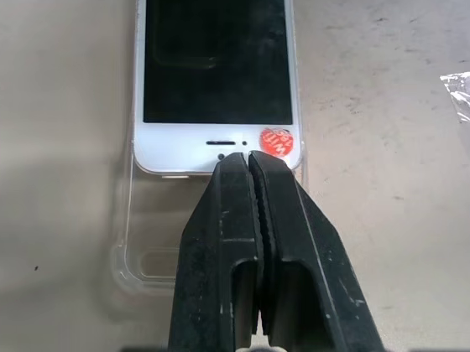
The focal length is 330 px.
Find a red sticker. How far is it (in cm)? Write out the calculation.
Pixel: (277, 141)
Edge pixels: (259, 142), (293, 144)
Size in the image = sqrt((293 - 259)^2 + (144 - 142)^2) = 34 px
Actual size ≈ 1.1 cm
Depth = focal length * actual size / size in the image = 330 * 1.1 / 34 = 10.7 cm
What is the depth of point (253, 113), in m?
0.11
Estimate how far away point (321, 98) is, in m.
0.13
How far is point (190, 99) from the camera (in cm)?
11.0
